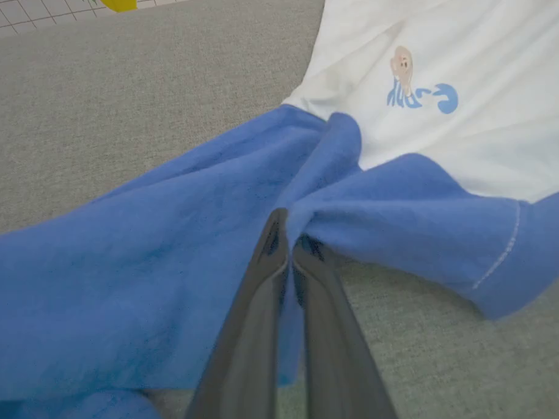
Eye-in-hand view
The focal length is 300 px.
### If I'm looking through this camera, how far away is the garment at pixel (501, 128)?
Approx. 0.150 m.

### If I'm looking through this camera, how far away is the point at (548, 34)?
Approx. 0.191 m.

### If I'm looking through this camera, how far away is the point at (543, 155)?
Approx. 0.139 m.

### If I'm looking through this camera, how far away is the point at (76, 27)?
Approx. 0.260 m.

